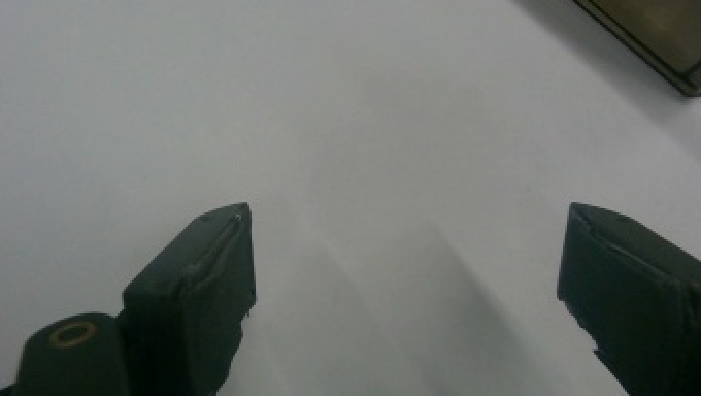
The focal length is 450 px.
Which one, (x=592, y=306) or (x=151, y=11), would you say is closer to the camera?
(x=592, y=306)

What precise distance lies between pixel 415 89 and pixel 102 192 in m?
0.102

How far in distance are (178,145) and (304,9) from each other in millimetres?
71

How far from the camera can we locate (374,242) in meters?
0.129

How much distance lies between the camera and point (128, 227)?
0.122 meters

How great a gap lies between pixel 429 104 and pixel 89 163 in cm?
10.6

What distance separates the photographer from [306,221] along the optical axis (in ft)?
0.423

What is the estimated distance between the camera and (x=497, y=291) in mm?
127

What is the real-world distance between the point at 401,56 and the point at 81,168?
0.108 m

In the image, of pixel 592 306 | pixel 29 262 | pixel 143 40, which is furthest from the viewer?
pixel 143 40

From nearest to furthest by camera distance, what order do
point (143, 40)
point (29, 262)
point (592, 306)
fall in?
point (592, 306) → point (29, 262) → point (143, 40)

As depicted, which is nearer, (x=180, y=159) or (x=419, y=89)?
(x=180, y=159)

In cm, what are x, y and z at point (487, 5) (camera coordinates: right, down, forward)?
(5.6, -7.8, 18.0)

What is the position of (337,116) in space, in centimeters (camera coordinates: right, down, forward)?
(-0.4, -2.6, 14.6)

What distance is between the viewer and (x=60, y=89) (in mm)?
139

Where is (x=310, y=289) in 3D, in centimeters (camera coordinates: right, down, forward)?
(-1.1, 2.5, 12.1)

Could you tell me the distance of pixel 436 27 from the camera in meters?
0.171

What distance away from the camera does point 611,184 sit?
0.481 ft

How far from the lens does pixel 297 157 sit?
138 millimetres

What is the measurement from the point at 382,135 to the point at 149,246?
0.249 feet

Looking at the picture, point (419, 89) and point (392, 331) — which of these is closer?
point (392, 331)

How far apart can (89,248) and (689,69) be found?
0.213 m

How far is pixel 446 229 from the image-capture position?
133 millimetres
